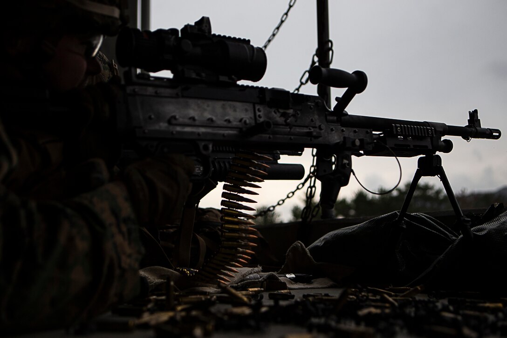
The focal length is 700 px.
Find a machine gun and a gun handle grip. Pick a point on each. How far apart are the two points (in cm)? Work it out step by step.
Machine gun: at (259, 117), depth ≈ 146.0 cm
Gun handle grip: at (339, 79), depth ≈ 153.8 cm
Offset across the image ≈ 19.5 cm
Depth offset = 153.8 - 146.0 = 7.8 cm
Straight-line distance = √(offset across the image² + depth offset²) = √(19.5² + 7.8²) = 21.0 cm
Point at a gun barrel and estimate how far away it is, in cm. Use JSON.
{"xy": [435, 125], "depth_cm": 171.9}
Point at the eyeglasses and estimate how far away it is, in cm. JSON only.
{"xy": [86, 45], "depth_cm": 132.6}
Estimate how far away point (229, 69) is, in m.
1.432
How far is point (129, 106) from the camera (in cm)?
133.7
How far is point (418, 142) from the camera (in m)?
1.683
